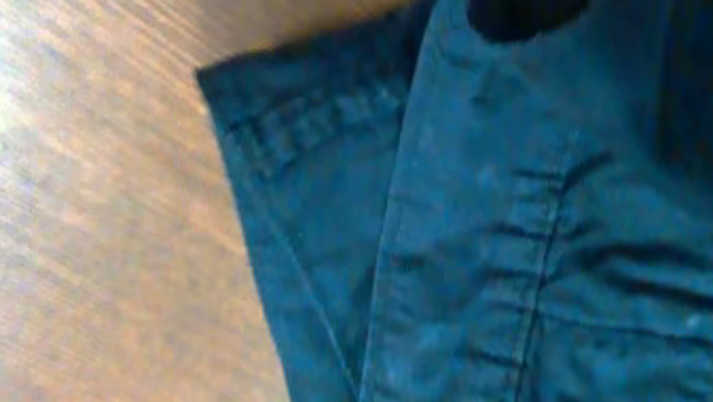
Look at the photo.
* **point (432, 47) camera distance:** 16 centimetres
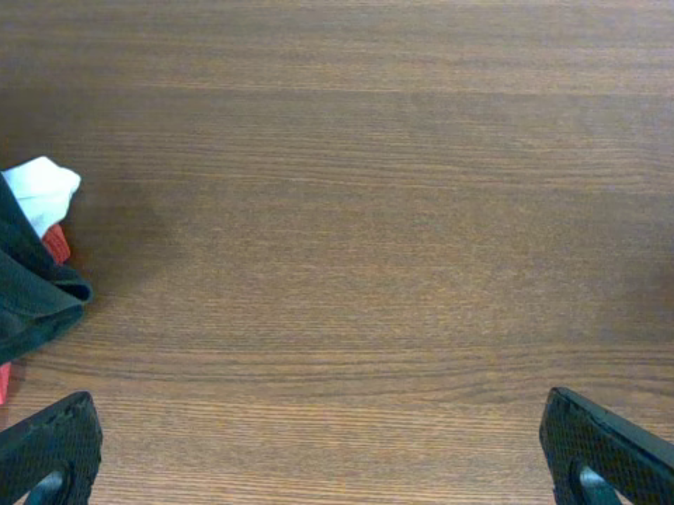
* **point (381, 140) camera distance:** 40 centimetres
